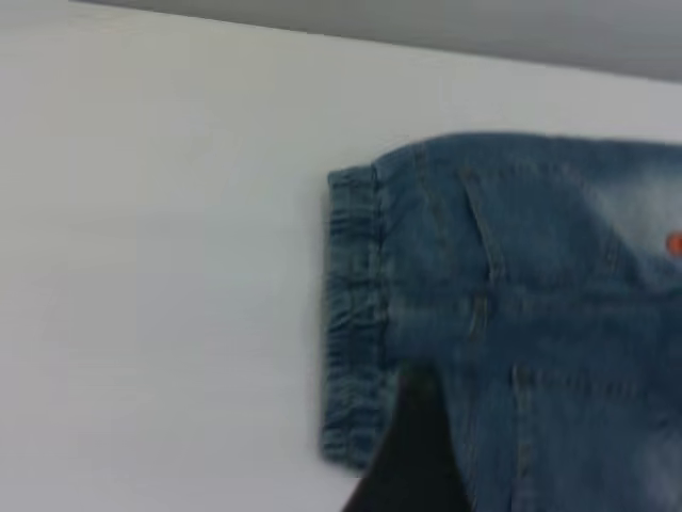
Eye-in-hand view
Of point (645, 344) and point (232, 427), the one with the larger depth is point (645, 344).
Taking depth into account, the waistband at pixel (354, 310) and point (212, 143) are 208 millimetres apart.
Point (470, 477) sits 454 millimetres from the camera.
